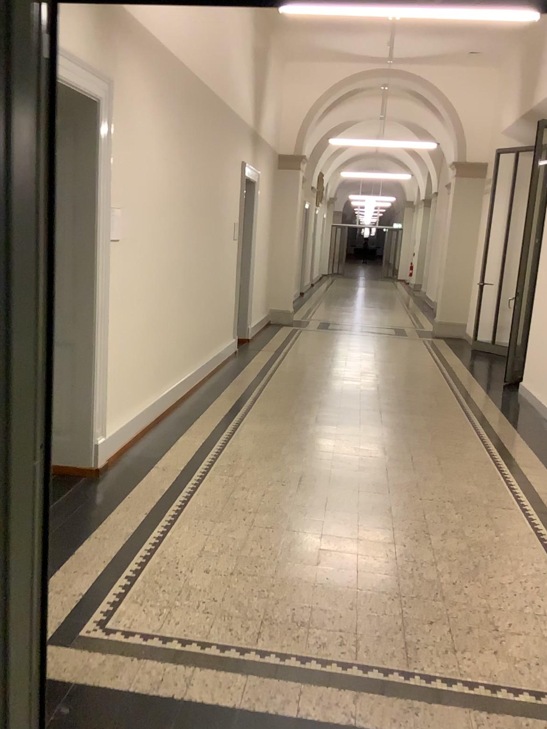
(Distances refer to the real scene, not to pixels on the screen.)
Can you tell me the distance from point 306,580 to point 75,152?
291 cm

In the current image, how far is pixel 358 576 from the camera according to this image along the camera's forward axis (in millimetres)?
3654

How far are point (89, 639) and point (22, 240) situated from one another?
1899 mm

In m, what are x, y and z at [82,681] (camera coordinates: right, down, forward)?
(-0.68, 1.13, 2.65)

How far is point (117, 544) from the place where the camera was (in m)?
3.76

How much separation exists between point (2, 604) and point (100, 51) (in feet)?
12.0

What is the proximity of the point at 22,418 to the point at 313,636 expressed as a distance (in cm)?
190

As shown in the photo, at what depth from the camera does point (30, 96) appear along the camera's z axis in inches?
59.5

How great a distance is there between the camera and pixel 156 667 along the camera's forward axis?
2763 millimetres

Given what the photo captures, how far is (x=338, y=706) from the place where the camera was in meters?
2.63

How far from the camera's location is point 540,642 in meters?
3.18

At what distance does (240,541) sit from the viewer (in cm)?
395

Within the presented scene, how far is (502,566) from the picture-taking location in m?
3.88

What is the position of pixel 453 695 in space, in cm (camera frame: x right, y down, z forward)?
(66, 121, 275)

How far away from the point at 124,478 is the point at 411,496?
1.84 meters

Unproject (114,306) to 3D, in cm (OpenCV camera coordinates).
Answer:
(-103, -37, 476)

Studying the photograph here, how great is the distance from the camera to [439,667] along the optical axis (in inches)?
115
